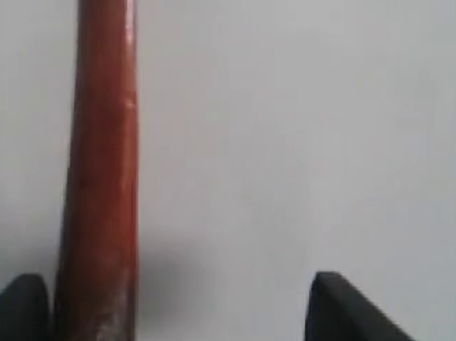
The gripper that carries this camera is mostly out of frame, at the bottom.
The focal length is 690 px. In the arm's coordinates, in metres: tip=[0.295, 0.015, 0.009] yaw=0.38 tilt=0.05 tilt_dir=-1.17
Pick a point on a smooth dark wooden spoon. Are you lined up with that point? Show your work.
Smooth dark wooden spoon: pixel (95, 291)
Where the gripper would land: (177, 277)
Gap right in the image ≈ -0.013 m
Gap up in the image ≈ 0.014 m (measured parallel to the ground, though from here the point appears below the landing spot)
Image right, in the arm's axes = (cos(yaw), sin(yaw)) = (cos(0.38), sin(0.38)) = (0.929, 0.371)
Image up, in the arm's axes = (-sin(yaw), cos(yaw)) = (-0.371, 0.929)
Move = gap right · image right + gap up · image up = -0.013 · (0.929, 0.371) + 0.014 · (-0.371, 0.929) = (-0.017, 0.008) m
New position = tip + move = (0.295, 0.015) + (-0.017, 0.008) = (0.278, 0.023) m
Length of the move = √((-0.017)² + 0.008²) = 0.019 m
Lined up (within 0.02 m)? 0.019 < 0.02, so yes
